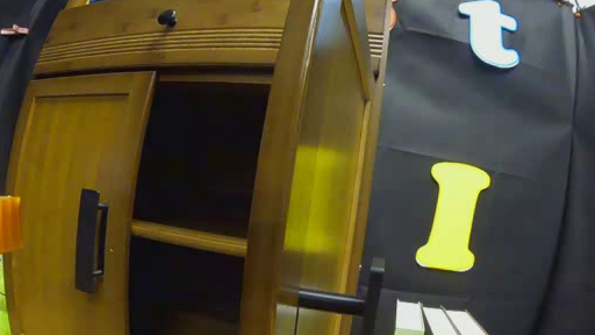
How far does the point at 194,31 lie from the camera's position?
1.481 feet

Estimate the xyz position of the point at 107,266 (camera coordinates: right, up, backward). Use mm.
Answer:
(-258, -143, -436)

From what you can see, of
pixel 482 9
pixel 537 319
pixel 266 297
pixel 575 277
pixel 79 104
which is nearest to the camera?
pixel 266 297

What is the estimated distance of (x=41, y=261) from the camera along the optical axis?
457 millimetres

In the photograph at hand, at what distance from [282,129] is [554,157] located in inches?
37.53

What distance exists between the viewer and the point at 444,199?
2.890ft

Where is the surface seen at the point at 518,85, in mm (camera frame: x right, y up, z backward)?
(588, 267, -860)

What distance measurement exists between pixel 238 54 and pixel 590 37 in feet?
3.268

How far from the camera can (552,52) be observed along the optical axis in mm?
851

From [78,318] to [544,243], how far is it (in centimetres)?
104.5

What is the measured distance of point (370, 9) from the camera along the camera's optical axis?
40.6cm

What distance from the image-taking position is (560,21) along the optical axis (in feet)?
2.830

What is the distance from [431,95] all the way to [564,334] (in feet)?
2.595

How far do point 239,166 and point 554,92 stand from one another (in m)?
0.859

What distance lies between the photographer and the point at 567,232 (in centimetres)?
77.2

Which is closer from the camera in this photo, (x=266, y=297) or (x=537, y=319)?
(x=266, y=297)

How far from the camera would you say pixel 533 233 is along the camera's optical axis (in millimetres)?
815

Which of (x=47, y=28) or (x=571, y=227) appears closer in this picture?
(x=571, y=227)

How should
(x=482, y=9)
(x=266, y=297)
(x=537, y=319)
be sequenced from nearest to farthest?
(x=266, y=297), (x=537, y=319), (x=482, y=9)

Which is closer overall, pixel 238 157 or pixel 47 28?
pixel 238 157

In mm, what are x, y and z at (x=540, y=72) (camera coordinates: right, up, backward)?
(666, 320, -850)

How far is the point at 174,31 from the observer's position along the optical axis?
1.501ft

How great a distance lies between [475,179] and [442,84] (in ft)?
0.971
